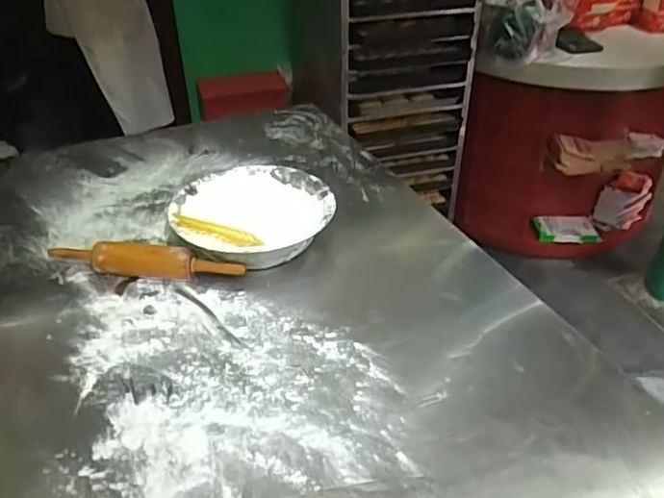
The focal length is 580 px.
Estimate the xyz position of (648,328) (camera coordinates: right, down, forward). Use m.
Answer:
(1.061, 0.266, 1.953)

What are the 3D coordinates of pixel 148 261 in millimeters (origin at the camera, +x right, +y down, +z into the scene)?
(-305, 22, 969)

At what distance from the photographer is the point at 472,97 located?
210.1cm

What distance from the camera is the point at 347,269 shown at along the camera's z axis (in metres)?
1.12

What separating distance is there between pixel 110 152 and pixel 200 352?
2.557 feet

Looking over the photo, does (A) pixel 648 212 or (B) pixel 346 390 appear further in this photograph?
(A) pixel 648 212

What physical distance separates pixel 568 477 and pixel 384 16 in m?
1.57

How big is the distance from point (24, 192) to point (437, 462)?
1.07m

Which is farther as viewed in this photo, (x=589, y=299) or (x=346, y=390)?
(x=589, y=299)

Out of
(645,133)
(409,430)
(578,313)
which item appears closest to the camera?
(409,430)

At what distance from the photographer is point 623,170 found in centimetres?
225.1

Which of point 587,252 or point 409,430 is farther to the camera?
point 587,252

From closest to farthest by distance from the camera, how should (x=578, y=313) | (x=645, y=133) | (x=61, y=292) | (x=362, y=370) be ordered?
1. (x=362, y=370)
2. (x=61, y=292)
3. (x=578, y=313)
4. (x=645, y=133)

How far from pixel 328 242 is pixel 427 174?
3.930 ft

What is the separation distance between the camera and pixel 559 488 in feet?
2.13

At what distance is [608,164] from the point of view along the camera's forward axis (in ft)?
7.23

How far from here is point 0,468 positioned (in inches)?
26.53

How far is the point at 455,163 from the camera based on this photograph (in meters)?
2.27

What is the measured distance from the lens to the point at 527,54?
6.170 ft

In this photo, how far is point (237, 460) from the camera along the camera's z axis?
0.68m

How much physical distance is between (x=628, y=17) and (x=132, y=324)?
7.279 ft

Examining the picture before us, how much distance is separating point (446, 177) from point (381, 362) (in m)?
1.61

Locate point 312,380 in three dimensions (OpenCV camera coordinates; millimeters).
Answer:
(-27, 178, 788)
